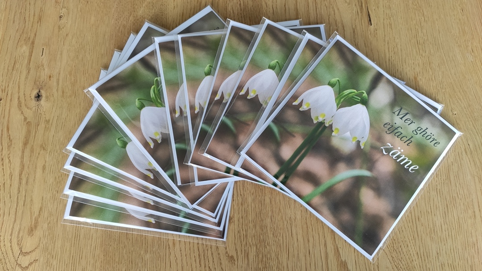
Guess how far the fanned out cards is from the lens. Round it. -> 37cm
